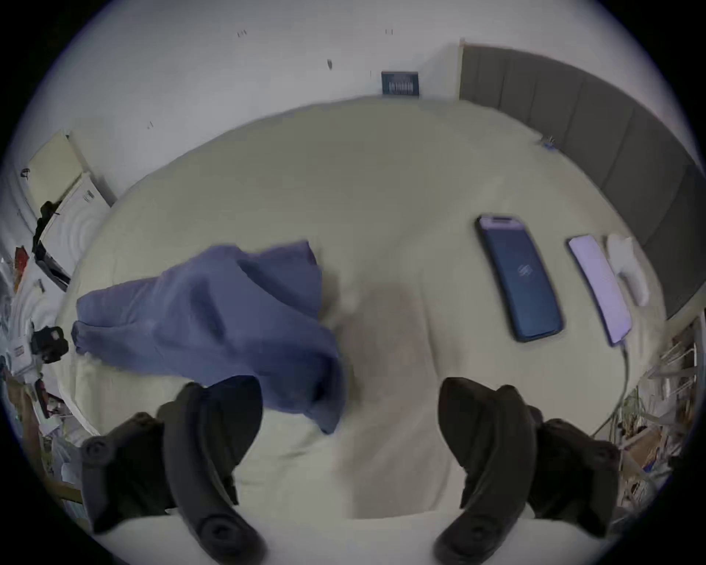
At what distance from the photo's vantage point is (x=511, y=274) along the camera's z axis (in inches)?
7.21

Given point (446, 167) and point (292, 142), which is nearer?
point (446, 167)

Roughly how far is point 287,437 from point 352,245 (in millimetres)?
196

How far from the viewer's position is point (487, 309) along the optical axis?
175 mm

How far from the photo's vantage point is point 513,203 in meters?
0.233

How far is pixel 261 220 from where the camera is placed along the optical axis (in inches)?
10.20

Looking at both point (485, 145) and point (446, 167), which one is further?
point (485, 145)

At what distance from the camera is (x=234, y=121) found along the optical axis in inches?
27.34

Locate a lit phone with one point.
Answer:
(598, 286)

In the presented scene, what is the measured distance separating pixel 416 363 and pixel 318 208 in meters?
0.215

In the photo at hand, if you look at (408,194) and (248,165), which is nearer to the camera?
(408,194)

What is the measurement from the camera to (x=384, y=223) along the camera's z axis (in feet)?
0.768

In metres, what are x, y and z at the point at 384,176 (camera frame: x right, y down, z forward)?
(0.047, -0.158, 0.282)

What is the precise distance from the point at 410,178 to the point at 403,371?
0.256 meters

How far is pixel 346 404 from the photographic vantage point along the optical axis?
14.8 cm

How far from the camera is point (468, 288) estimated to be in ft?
0.615

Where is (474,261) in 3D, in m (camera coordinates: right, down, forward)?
(0.131, -0.023, 0.201)

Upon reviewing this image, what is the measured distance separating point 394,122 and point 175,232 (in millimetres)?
539

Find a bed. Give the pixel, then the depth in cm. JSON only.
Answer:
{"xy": [381, 183], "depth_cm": 27.4}

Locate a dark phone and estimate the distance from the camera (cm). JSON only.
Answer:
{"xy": [520, 279], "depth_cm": 17.9}
